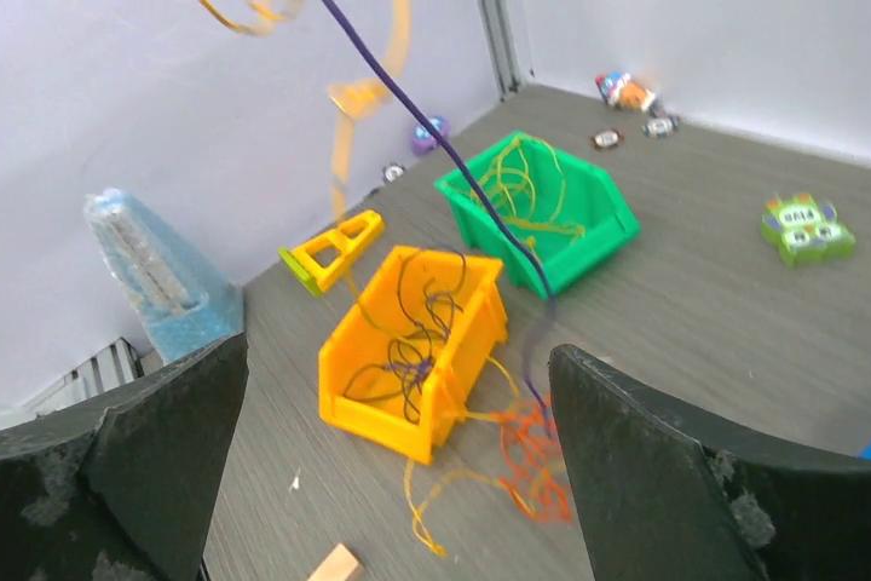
Q: For alignment with the yellow bin at (430,297), what lateral step should the arm take? (in millimeters) Answer in JSON. Use signs: + is left.
A: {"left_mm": -26}
Q: What forward distance along the approach axis separates the fingertips from the yellow bin at (430,297)? (in millimeters) Answer in JSON.
A: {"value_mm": 245}
